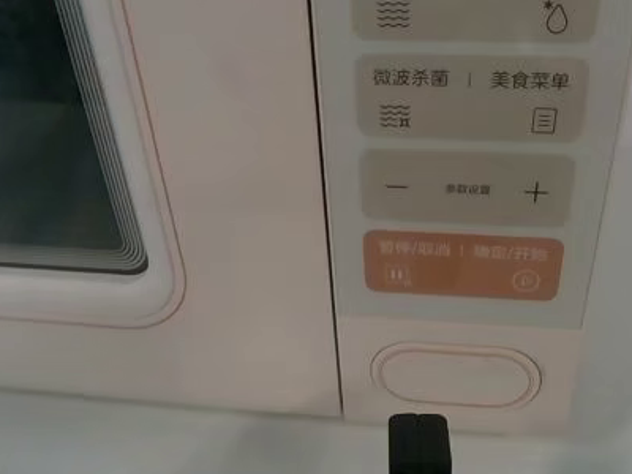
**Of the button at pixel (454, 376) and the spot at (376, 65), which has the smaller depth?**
When the button at pixel (454, 376) and the spot at (376, 65) are compared by distance to the camera, the closer is the spot at (376, 65).

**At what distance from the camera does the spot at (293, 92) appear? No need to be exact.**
The distance from the camera to the spot at (293, 92) is 165 millimetres.

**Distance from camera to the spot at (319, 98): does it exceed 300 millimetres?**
no

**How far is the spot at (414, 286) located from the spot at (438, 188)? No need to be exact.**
The vector from the spot at (414, 286) to the spot at (438, 188) has a length of 35 millimetres.

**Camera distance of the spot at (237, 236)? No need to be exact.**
The depth at the spot at (237, 236) is 196 millimetres.

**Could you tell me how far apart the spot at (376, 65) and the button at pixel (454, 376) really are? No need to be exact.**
Going straight from the spot at (376, 65) to the button at pixel (454, 376) covers 109 millimetres.

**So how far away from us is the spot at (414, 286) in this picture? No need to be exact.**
Along the camera's viewing axis, the spot at (414, 286) is 190 millimetres out.

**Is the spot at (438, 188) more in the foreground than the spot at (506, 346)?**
yes

